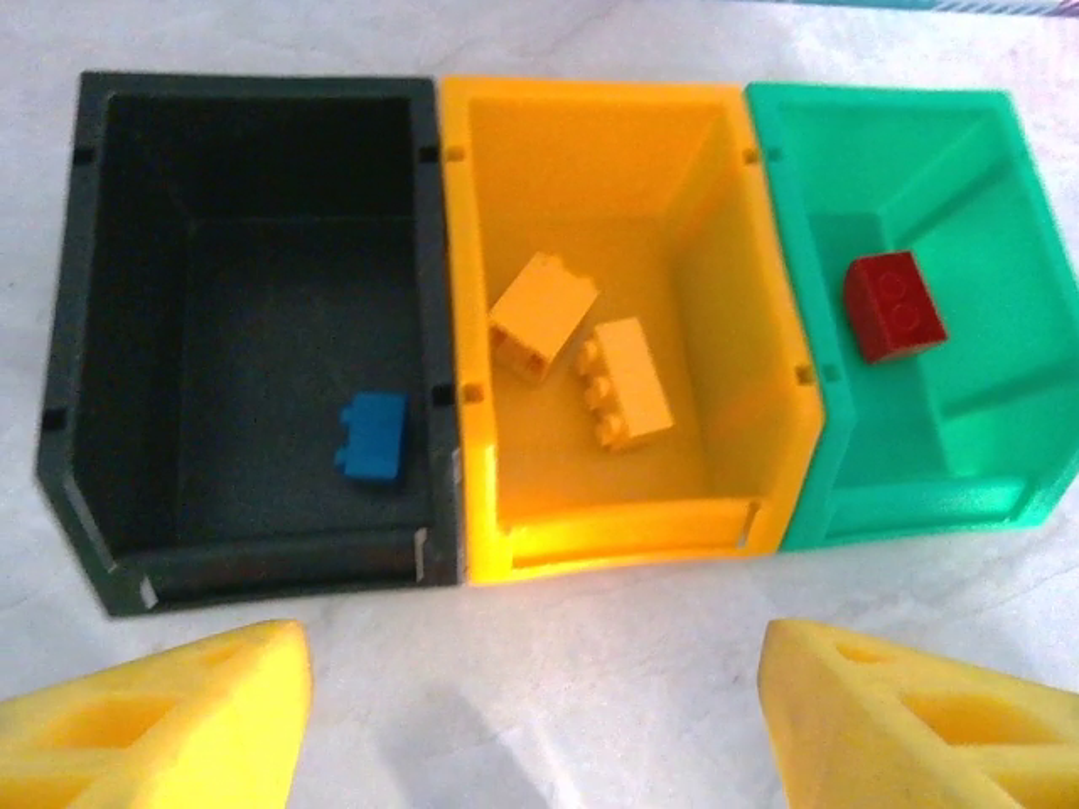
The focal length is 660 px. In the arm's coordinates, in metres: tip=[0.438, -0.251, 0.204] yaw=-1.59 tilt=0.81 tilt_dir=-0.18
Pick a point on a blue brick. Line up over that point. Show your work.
Blue brick: at (368, 455)
Going straight down, the gripper lands at: (455, 649)
Gap right in the picture ≈ -0.036 m
Gap up in the picture ≈ 0.067 m
Picture right, in the arm's axes = (cos(yaw), sin(yaw)) = (cos(-1.59), sin(-1.59)) = (-0.019, -1.000)
Picture up, in the arm's axes = (-sin(yaw), cos(yaw)) = (1.000, -0.019)
Move = gap right × picture right + gap up × picture up = -0.036 × (-0.019, -1.000) + 0.067 × (1.000, -0.019) = (0.068, 0.035) m
Target = tip + move = (0.438, -0.251) + (0.068, 0.035) = (0.506, -0.216) m
Length of the move = √(0.068² + 0.035²) = 0.076 m
Lined up before moving (within 0.02 m)? 0.076 ≥ 0.02, so no
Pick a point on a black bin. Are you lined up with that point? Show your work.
Black bin: at (253, 265)
Going straight down, the gripper lands at: (455, 649)
Gap right in the picture ≈ -0.094 m
Gap up in the picture ≈ 0.160 m
Picture right, in the arm's axes = (cos(yaw), sin(yaw)) = (cos(-1.59), sin(-1.59)) = (-0.019, -1.000)
Picture up, in the arm's axes = (-sin(yaw), cos(yaw)) = (1.000, -0.019)
Move = gap right × picture right + gap up × picture up = -0.094 × (-0.019, -1.000) + 0.160 × (1.000, -0.019) = (0.162, 0.091) m
Target = tip + move = (0.438, -0.251) + (0.162, 0.091) = (0.600, -0.160) m
Length of the move = √(0.162² + 0.091²) = 0.186 m
Lined up (within 0.02 m)? 0.186 ≥ 0.02, so no
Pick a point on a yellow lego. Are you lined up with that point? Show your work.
Yellow lego: at (545, 304)
Going straight down, the gripper lands at: (455, 649)
Gap right in the picture ≈ 0.029 m
Gap up in the picture ≈ 0.133 m
Picture right, in the arm's axes = (cos(yaw), sin(yaw)) = (cos(-1.59), sin(-1.59)) = (-0.019, -1.000)
Picture up, in the arm's axes = (-sin(yaw), cos(yaw)) = (1.000, -0.019)
Move = gap right × picture right + gap up × picture up = 0.029 × (-0.019, -1.000) + 0.133 × (1.000, -0.019) = (0.132, -0.032) m
Target = tip + move = (0.438, -0.251) + (0.132, -0.032) = (0.570, -0.283) m
Length of the move = √(0.132² + (-0.032)²) = 0.136 m
Lined up (within 0.02 m)? 0.136 ≥ 0.02, so no
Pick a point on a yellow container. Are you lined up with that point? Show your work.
Yellow container: at (631, 181)
Going straight down, the gripper lands at: (455, 649)
Gap right in the picture ≈ 0.069 m
Gap up in the picture ≈ 0.196 m
Picture right, in the arm's axes = (cos(yaw), sin(yaw)) = (cos(-1.59), sin(-1.59)) = (-0.019, -1.000)
Picture up, in the arm's axes = (-sin(yaw), cos(yaw)) = (1.000, -0.019)
Move = gap right × picture right + gap up × picture up = 0.069 × (-0.019, -1.000) + 0.196 × (1.000, -0.019) = (0.195, -0.073) m
Target = tip + move = (0.438, -0.251) + (0.195, -0.073) = (0.633, -0.324) m
Length of the move = √(0.195² + (-0.073)²) = 0.208 m
Lined up (within 0.02 m)? 0.208 ≥ 0.02, so no
